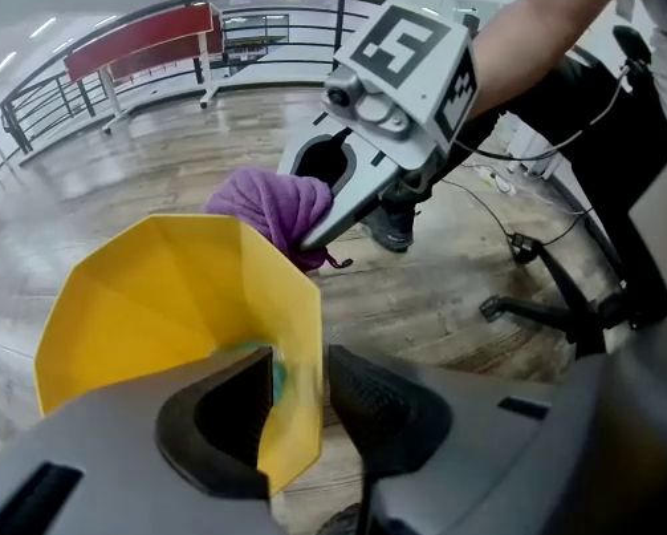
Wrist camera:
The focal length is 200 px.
Which one is less deep in the scene, the spot at pixel x=329, y=92 or the spot at pixel x=342, y=239? Answer in JSON.

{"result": "spot at pixel x=329, y=92"}

Which one is less deep in the scene, the spot at pixel x=423, y=408 or the spot at pixel x=279, y=102? Answer in JSON.

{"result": "spot at pixel x=423, y=408"}

Which one is less deep in the scene, the spot at pixel x=219, y=202 or the spot at pixel x=309, y=78? Answer in JSON.

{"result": "spot at pixel x=219, y=202"}

Distance between the spot at pixel x=423, y=408 and the spot at pixel x=151, y=187 please
(Unit: centimetres) Answer in JSON.

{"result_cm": 90.7}

What depth would a depth sensor at the camera report for the spot at pixel x=151, y=187 in centimetres? Answer in JSON.

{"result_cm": 52.5}

how far between the spot at pixel x=329, y=92 and the spot at pixel x=309, y=78
(Unit: centimetres) Answer in JSON.

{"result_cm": 221.8}

Can you estimate how far the spot at pixel x=342, y=239 is from the spot at pixel x=219, y=202 in centimetres? Answer in JSON.

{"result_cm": 41.4}

